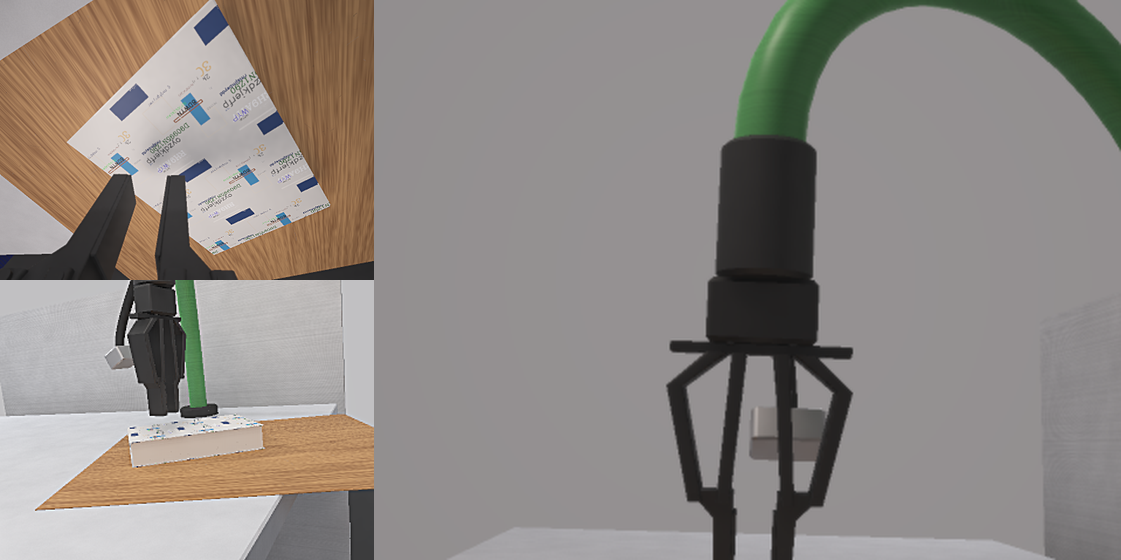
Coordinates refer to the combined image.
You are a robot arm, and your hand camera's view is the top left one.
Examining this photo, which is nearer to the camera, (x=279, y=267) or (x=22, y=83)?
(x=22, y=83)

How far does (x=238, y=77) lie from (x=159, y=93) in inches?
1.82

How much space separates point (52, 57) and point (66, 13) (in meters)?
0.031

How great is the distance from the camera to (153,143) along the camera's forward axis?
0.110 metres

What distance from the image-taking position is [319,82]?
12.2 cm

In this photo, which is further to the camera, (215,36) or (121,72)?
(121,72)

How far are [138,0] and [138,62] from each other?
3.5 cm

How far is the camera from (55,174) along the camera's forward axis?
0.164 m

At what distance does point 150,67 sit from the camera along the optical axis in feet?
0.287

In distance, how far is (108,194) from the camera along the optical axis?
0.075 m

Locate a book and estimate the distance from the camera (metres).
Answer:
(204, 138), 0.107 metres

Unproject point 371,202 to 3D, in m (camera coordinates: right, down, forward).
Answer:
(0.210, 0.072, 0.181)

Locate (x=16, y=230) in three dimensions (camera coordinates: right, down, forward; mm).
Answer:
(-225, 120, 209)

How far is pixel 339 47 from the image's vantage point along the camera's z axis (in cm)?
11.1

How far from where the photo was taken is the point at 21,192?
17.7cm

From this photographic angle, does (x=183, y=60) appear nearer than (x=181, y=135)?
Yes

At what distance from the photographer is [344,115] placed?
134 mm

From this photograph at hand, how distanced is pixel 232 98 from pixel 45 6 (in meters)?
0.133
